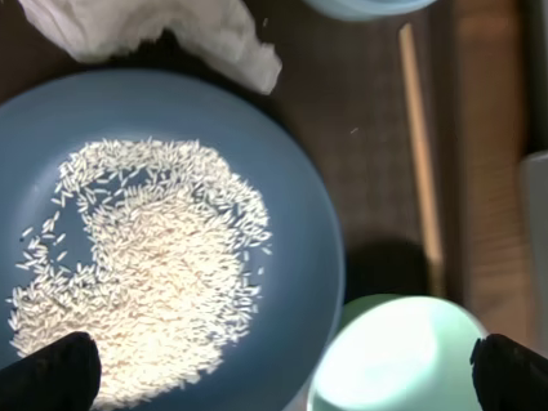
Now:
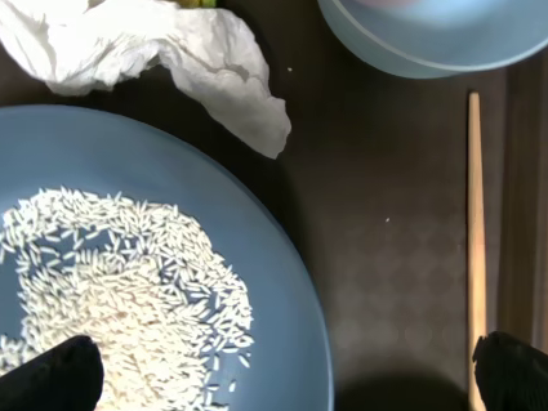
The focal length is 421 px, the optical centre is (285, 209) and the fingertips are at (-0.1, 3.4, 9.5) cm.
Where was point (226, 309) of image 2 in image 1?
[247, 214]
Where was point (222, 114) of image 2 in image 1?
[226, 62]
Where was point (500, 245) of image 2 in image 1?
[433, 139]
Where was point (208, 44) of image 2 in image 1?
[209, 8]
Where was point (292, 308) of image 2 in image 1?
[303, 198]
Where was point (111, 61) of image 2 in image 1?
[132, 29]
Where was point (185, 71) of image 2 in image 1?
[192, 32]
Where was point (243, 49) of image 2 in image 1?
[234, 9]
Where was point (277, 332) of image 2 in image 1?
[291, 222]
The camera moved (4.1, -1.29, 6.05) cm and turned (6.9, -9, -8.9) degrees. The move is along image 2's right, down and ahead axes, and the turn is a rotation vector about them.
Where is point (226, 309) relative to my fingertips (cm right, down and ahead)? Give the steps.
Match in image 1: (247, 214)
Lens distortion: small
Without the rotation = (247, 214) rotated by (-6.9, 9, 8.9) degrees = (309, 264)
Shift in x = 309 − 226 = 83 px
Pixels from centre = 309 − 285 = 24 px
Depth = (focal length × move right − pixels from centre × move ahead) ÷ shift = (421 × 4.1 − 24 × 6.05) ÷ 83 = (1726.1 − 145.2) ÷ 83 = 1580.9 ÷ 83 = 19.0 cm
Right of the camera = (x − centre x) × depth ÷ focal length = (226 − 285) × 19.0 ÷ 421 = -2.7 cm
Down from the camera = (y − centre y) × depth ÷ focal length = (309 − 209) × 19.0 ÷ 421 = 4.5 cm
Offset = (right, down, depth) − fingertips = (-2.7, 4.5, 19.0) − (-0.1, 3.4, 9.5) = (-2.6, 1.1, 9.5) cm
Between the fingers? no
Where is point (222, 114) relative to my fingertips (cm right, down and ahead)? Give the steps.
Match in image 1: (226, 62)
Lens distortion: small
Without the rotation = (226, 62) rotated by (-6.9, 9, 8.9) degrees = (312, 115)
Shift in x = 312 − 222 = 90 px
Pixels from centre = 312 − 285 = 27 px
Depth = (focal length × move right − pixels from centre × move ahead) ÷ shift = (421 × 4.1 − 27 × 6.05) ÷ 90 = (1726.1 − 163.35) ÷ 90 = 1562.75 ÷ 90 = 17.4 cm
Right of the camera = (x − centre x) × depth ÷ focal length = (222 − 285) × 17.4 ÷ 421 = -2.6 cm
Down from the camera = (y − centre y) × depth ÷ focal length = (114 − 209) × 17.4 ÷ 421 = -3.9 cm
Offset = (right, down, depth) − fingertips = (-2.6, -3.9, 17.4) − (-0.1, 3.4, 9.5) = (-2.5, -7.3, 7.9) cm
Between the fingers? no
